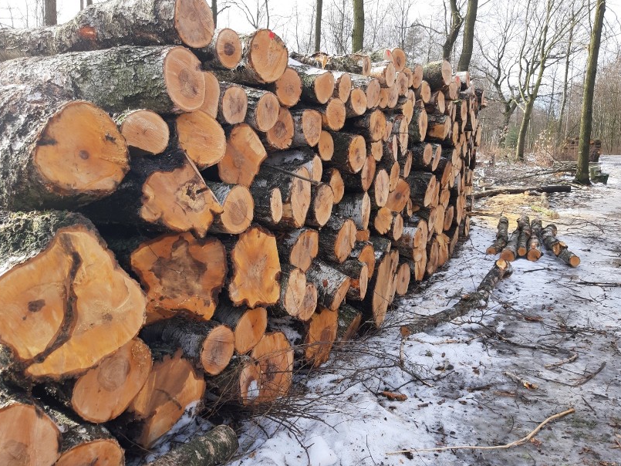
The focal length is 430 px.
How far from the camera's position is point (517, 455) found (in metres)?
2.40

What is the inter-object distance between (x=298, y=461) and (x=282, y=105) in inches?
89.8

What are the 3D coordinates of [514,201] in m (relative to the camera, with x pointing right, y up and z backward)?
(4.63, 0.71, -9.90)

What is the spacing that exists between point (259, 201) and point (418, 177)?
2.89 meters

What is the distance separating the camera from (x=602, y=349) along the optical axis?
11.7ft

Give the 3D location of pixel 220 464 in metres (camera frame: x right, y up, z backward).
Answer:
(-0.46, -1.19, -2.22)

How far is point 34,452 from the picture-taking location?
153cm

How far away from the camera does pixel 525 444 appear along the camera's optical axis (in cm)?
248

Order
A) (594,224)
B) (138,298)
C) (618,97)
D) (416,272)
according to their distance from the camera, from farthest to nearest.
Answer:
(618,97) > (594,224) > (416,272) > (138,298)

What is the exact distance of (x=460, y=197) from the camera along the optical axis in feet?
22.0

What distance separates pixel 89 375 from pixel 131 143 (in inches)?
41.5

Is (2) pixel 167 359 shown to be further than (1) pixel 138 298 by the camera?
Yes

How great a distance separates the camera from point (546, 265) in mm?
5640

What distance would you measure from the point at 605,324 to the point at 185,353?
3.75 meters

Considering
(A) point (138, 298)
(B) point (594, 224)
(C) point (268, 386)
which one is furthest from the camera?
(B) point (594, 224)

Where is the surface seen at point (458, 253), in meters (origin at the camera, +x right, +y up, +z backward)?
(2.24, -0.31, -6.58)

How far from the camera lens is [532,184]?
1200cm

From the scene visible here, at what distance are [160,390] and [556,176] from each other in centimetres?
1428

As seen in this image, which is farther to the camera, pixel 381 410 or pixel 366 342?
pixel 366 342

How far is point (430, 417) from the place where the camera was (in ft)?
8.91

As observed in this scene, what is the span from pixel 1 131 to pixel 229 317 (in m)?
1.49

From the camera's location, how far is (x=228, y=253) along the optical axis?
249 cm

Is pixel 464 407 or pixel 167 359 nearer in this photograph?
pixel 167 359
